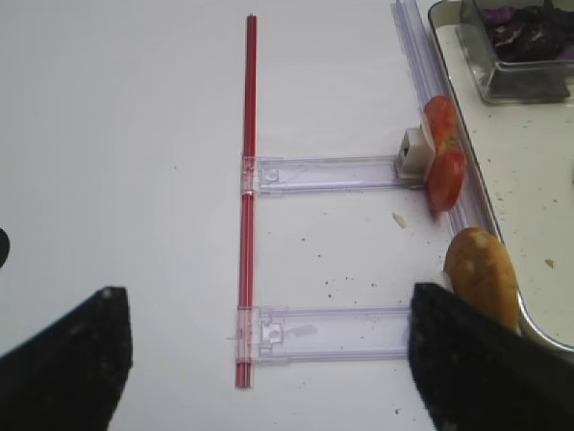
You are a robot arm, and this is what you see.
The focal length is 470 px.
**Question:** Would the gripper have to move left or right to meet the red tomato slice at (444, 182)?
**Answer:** Right.

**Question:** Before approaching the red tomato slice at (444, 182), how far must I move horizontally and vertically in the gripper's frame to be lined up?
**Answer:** 13.1 cm right, then 3.8 cm down.

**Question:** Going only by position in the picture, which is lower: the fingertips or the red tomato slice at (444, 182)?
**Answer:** The fingertips.

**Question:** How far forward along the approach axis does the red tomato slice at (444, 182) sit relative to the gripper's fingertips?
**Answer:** About 22.5 cm.

